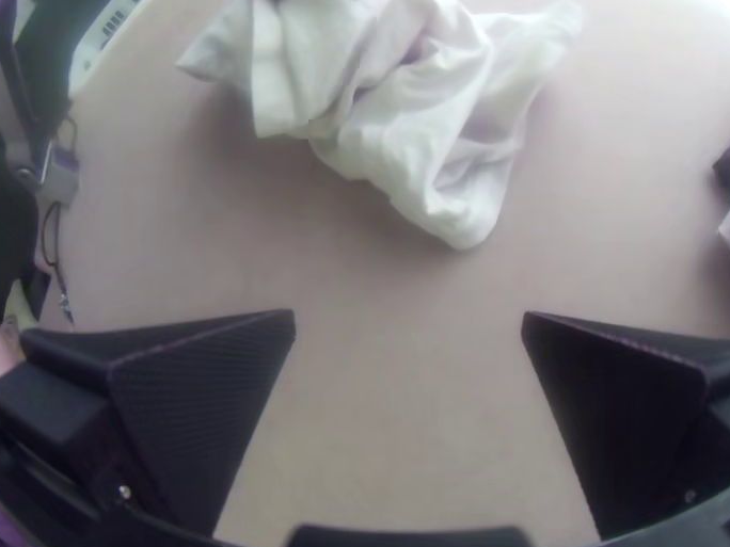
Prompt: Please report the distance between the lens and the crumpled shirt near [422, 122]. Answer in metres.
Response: 0.162 m, roughly.

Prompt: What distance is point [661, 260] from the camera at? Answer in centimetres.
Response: Estimated at 15.8 cm.

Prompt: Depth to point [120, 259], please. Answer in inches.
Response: The camera is 13.3 in from point [120, 259].

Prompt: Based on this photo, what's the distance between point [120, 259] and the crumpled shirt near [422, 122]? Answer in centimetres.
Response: It comes to 35.1 cm.

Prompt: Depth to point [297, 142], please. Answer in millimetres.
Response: Somewhere near 260 mm.

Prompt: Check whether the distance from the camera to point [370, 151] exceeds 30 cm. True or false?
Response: False.

